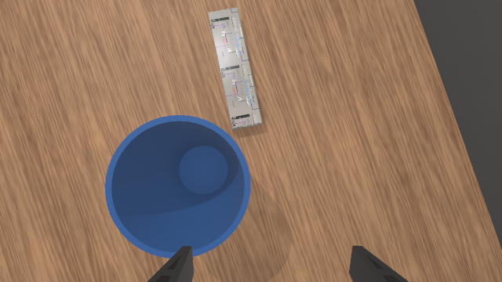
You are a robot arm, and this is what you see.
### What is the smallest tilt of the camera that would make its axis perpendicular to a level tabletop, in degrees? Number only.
4

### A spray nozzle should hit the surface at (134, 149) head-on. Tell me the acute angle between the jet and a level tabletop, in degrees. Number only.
2

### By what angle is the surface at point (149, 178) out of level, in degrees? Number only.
83

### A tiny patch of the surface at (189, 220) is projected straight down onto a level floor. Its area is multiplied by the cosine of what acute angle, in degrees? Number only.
83

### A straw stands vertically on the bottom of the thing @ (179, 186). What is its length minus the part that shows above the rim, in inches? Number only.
4.6

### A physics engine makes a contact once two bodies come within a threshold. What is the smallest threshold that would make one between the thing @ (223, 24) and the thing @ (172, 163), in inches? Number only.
0.8

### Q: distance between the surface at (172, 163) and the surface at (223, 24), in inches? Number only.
6.3

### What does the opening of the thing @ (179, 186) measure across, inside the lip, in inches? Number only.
3.3

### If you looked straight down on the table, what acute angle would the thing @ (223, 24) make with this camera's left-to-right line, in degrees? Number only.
78

